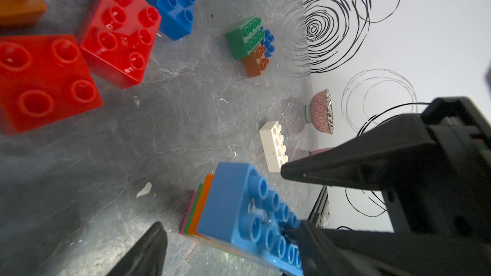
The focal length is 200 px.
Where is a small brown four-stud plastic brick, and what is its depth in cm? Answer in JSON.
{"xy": [255, 62], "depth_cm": 25.4}
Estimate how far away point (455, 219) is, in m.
0.090
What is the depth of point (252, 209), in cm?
9.2
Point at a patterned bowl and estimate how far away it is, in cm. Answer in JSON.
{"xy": [319, 108], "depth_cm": 50.4}
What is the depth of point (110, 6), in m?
0.098
